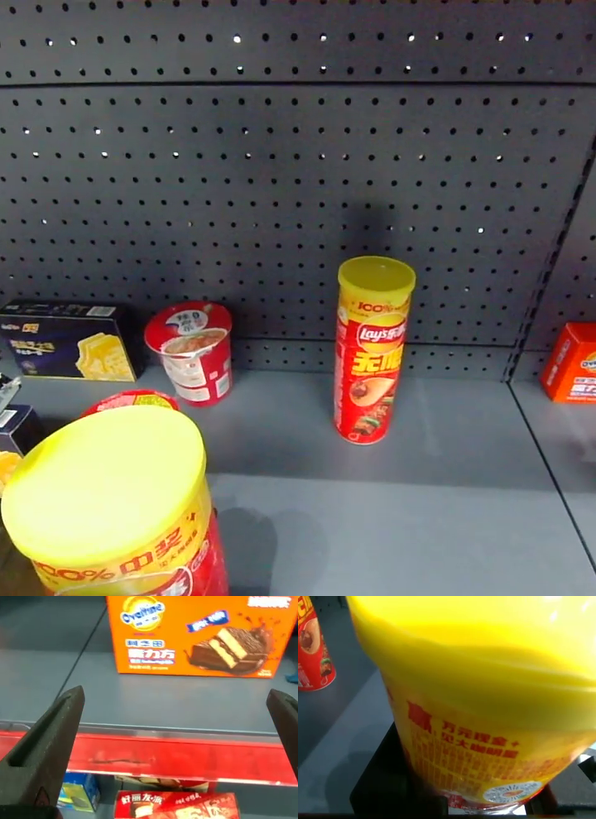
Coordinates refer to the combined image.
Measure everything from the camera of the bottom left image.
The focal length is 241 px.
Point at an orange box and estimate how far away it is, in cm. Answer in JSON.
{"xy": [206, 621], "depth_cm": 23.2}
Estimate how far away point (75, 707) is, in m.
0.111
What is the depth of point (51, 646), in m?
0.324
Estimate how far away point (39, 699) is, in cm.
25.3
